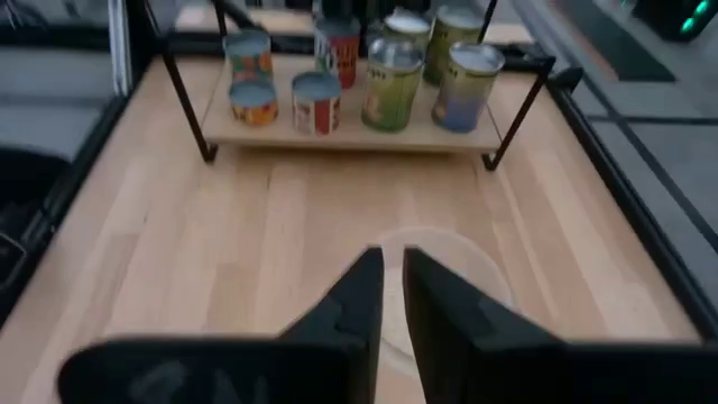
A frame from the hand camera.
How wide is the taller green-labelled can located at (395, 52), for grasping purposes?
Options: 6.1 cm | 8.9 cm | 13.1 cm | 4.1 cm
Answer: 6.1 cm
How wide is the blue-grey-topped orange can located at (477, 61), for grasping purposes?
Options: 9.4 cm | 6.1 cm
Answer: 6.1 cm
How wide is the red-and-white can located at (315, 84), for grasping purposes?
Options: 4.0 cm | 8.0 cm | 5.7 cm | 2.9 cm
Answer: 5.7 cm
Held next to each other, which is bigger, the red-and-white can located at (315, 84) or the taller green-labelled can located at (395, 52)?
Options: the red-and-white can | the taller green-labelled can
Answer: the taller green-labelled can
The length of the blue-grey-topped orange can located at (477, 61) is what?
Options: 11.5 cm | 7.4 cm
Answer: 11.5 cm
